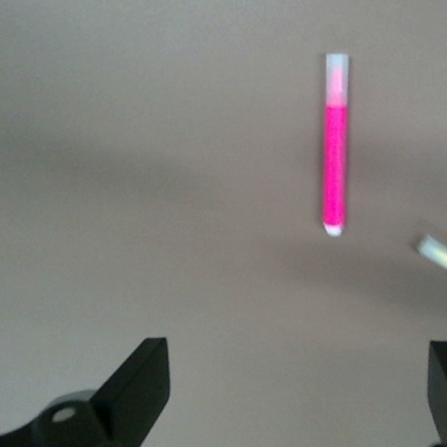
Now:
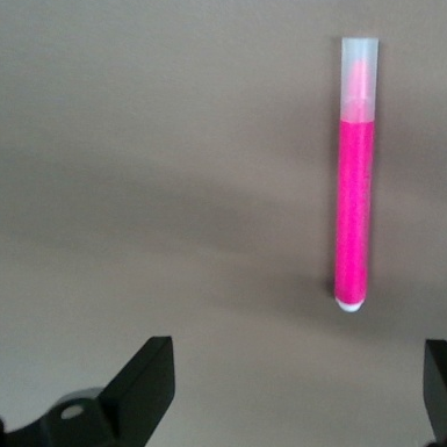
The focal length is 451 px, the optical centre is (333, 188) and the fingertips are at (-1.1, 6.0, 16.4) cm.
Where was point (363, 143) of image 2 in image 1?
[340, 118]
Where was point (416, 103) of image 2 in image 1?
[374, 95]
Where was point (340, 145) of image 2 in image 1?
[326, 120]
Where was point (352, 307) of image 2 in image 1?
[334, 230]
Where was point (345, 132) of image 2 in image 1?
[329, 112]
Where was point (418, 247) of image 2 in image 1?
[379, 190]
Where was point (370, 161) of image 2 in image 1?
[345, 131]
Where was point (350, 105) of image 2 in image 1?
[331, 94]
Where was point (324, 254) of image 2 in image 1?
[314, 198]
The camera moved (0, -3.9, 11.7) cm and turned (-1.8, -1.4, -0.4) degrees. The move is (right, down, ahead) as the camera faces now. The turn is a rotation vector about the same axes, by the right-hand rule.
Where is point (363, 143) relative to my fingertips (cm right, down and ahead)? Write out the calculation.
In image 1: (340, 118)
Lens distortion: small
Without the rotation = (340, 118) rotated by (1.8, 1.4, 0.4) degrees = (352, 103)
Shift in y = 103 - 143 = -40 px
Pixels from centre = 103 - 188 = -85 px
Depth = (focal length * move down - pixels from centre * move ahead) / shift = (451 * (-3.9) - (-85) * 11.7) / (-40) = (-1758.9 - (-994.5)) / (-40) = -764.4 / (-40) = 19.1 cm
Right of the camera = (x - centre x) * depth / focal length = (363 - 333) * 19.1 / 451 = 1.3 cm
Down from the camera = (y - centre y) * depth / focal length = (143 - 188) * 19.1 / 451 = -1.9 cm
Offset = (right, down, depth) - fingertips = (1.3, -1.9, 19.1) - (-1.1, 6.0, 16.4) = (2.4, -7.9, 2.7) cm
If I closed now, would that point be between the fingertips? no
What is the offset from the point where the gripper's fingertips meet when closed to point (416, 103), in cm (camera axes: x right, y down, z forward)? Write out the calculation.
In image 1: (374, 95)
Lens distortion: small
Without the rotation = (374, 95) rotated by (1.8, 1.4, 0.4) degrees = (386, 80)
Shift in x = 386 - 416 = -30 px
Pixels from centre = 386 - 333 = 53 px
Depth = (focal length * move right - pixels from centre * move ahead) / shift = (451 * 0 - 53 * 11.7) / (-30) = (0 - 620.1) / (-30) = -620.1 / (-30) = 20.7 cm
Right of the camera = (x - centre x) * depth / focal length = (416 - 333) * 20.7 / 451 = 3.8 cm
Down from the camera = (y - centre y) * depth / focal length = (103 - 188) * 20.7 / 451 = -3.9 cm
Offset = (right, down, depth) - fingertips = (3.8, -3.9, 20.7) - (-1.1, 6.0, 16.4) = (4.9, -9.9, 4.3) cm
If I closed now, would that point be between the fingertips? no
